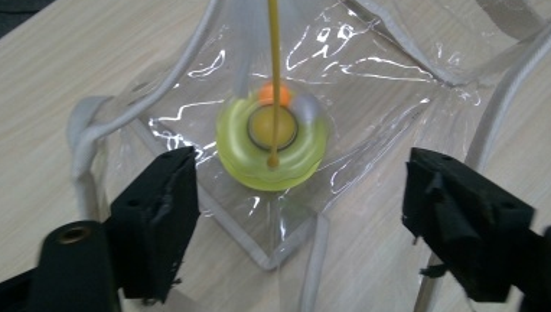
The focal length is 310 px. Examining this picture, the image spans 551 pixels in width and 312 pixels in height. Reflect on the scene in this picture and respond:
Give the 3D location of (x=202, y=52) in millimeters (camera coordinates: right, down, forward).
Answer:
(-72, -101, 306)

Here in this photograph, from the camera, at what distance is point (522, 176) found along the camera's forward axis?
0.938 ft

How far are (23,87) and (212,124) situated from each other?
18.7cm

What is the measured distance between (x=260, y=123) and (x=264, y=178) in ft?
0.132

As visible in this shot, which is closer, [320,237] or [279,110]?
[279,110]

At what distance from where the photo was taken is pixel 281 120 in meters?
0.230

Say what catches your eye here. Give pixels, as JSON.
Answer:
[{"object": "yellow-green ring", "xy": [271, 143]}]

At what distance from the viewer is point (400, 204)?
0.278 meters

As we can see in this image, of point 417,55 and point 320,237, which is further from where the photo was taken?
point 417,55

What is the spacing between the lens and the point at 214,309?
257 millimetres

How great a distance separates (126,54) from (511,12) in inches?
12.00

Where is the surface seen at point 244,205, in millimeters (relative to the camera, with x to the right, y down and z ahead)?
(-27, 43, 273)

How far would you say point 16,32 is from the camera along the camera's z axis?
30.8 cm

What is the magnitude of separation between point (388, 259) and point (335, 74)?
175mm

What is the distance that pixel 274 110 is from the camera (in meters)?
0.229

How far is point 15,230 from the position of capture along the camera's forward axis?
268 mm

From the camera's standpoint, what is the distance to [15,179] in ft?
0.909

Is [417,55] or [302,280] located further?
[417,55]
